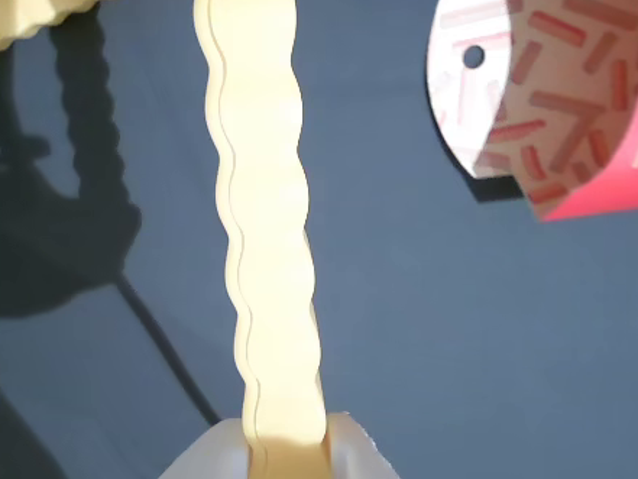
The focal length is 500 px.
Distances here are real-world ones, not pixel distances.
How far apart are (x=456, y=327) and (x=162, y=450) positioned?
13.8 cm

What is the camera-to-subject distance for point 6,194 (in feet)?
0.566

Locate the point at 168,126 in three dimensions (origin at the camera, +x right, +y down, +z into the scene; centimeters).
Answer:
(-5.5, -4.2, 17.9)

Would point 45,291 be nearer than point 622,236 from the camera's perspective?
Yes

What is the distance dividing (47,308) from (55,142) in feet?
0.215

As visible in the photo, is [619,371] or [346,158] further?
[619,371]

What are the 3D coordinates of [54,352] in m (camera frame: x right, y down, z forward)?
(-0.107, 0.046, 0.190)

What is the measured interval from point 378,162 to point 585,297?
0.354 ft

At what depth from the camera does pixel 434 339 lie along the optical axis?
22.3 cm

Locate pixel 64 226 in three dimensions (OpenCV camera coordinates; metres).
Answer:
(-0.097, -0.005, 0.180)

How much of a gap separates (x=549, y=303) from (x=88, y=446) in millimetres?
205

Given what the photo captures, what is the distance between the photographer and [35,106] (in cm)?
16.9

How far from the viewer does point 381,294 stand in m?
0.214

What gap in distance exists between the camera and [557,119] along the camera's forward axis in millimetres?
201

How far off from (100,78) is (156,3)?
3.2 cm

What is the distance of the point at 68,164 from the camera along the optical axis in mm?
175

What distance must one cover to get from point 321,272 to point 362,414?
0.069 meters

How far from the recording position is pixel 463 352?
227 millimetres

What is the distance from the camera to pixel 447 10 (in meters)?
0.191

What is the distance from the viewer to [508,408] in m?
0.238
